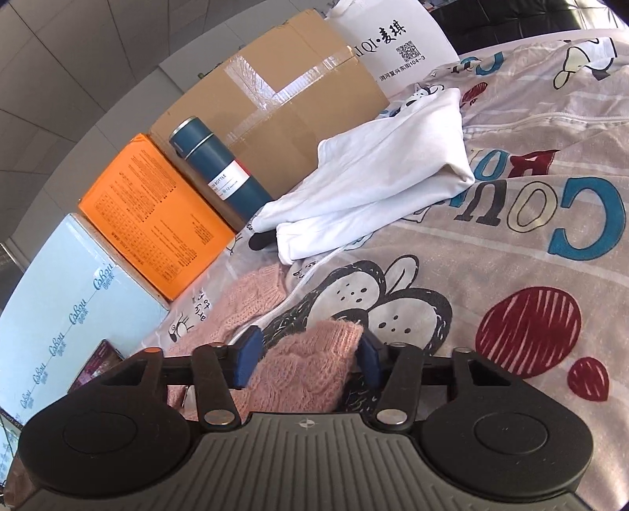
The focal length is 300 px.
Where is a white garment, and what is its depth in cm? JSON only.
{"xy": [377, 173], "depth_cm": 23.7}
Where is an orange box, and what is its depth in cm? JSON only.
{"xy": [157, 216], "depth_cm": 50.2}
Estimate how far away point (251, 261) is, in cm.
35.2
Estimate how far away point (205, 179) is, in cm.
45.2
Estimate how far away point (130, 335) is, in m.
0.471
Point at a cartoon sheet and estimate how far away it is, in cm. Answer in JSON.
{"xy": [512, 275], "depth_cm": 11.8}
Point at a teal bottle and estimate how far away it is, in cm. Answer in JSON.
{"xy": [219, 173], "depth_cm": 44.2}
